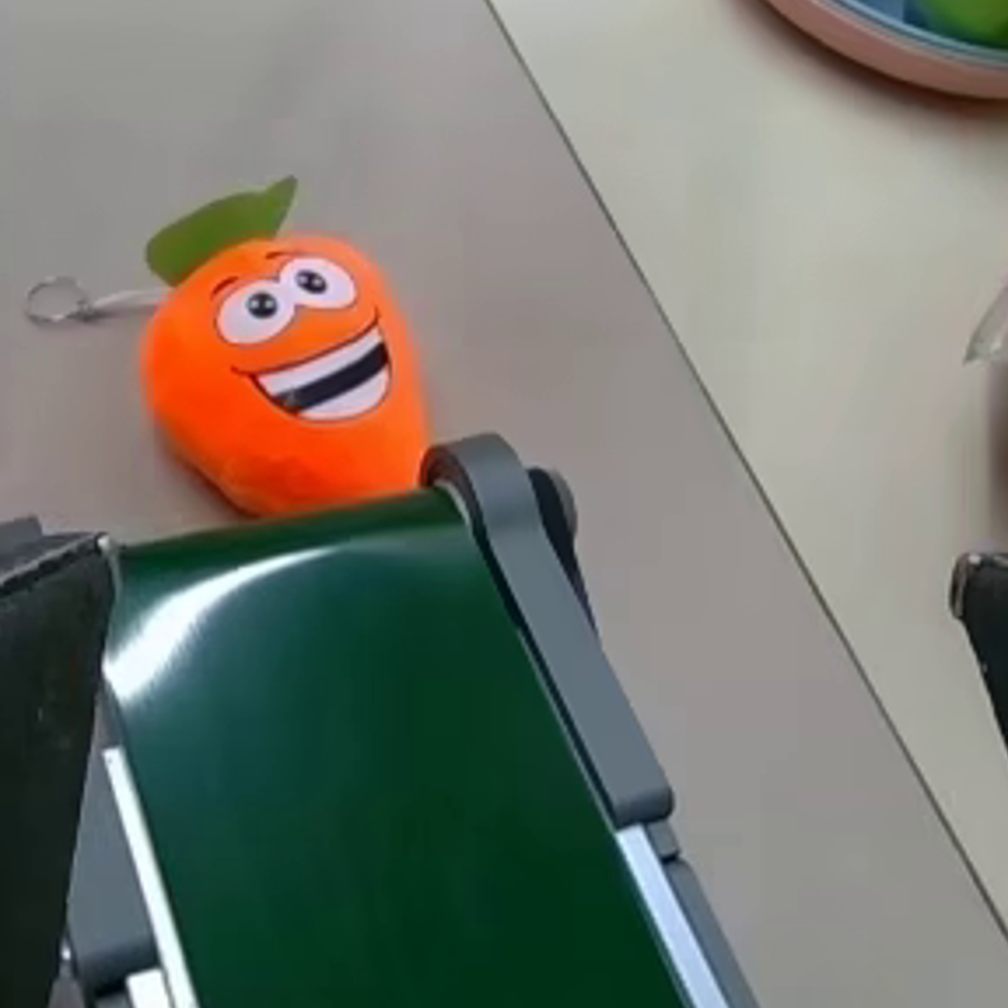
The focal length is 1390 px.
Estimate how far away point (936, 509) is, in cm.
40.0
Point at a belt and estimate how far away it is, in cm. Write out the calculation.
Pixel: (362, 792)
Opposite edges: (160, 927), (608, 802)
Span in pixels = √((608 − 160)² + (927 − 802)²) = 465 px
Actual span ≈ 8.6 cm
Depth = focal length × actual span ÷ span in pixels = 1390 × 8.6 ÷ 465 = 25.7 cm
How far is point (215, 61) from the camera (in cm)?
44.1
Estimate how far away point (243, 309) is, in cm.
32.9
